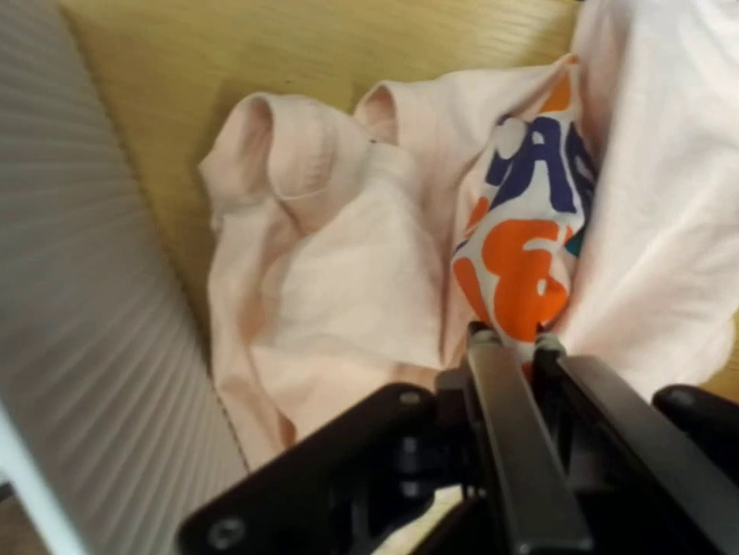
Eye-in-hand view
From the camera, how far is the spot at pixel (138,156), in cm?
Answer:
Somewhere near 24.2 cm.
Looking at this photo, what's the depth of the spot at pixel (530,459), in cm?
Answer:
I'd estimate 9.1 cm.
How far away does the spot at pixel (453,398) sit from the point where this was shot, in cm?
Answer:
12.8 cm, roughly.
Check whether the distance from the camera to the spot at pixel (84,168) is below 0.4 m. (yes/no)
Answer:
yes
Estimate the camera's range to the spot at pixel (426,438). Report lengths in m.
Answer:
0.116 m or so.
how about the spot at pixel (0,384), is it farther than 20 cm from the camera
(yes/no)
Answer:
no
